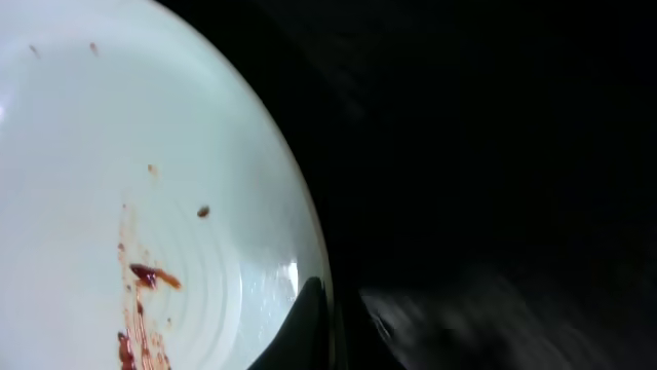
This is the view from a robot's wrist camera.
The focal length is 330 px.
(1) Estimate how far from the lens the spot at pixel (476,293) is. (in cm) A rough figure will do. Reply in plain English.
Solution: The estimated depth of the spot at pixel (476,293) from the camera is 10 centimetres.
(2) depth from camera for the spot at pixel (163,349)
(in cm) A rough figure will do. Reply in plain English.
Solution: The camera sees the spot at pixel (163,349) at a depth of 12 centimetres.
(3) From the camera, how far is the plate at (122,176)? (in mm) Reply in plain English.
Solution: In this image, the depth of the plate at (122,176) is roughly 108 millimetres.
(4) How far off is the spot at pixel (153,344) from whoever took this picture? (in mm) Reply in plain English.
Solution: Relative to the camera, the spot at pixel (153,344) sits at a depth of 120 millimetres.
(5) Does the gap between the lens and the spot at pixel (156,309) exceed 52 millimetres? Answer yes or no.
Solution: Yes.
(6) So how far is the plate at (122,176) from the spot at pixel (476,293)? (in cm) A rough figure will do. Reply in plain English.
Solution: As the crow flies, the plate at (122,176) to the spot at pixel (476,293) is 12 centimetres.
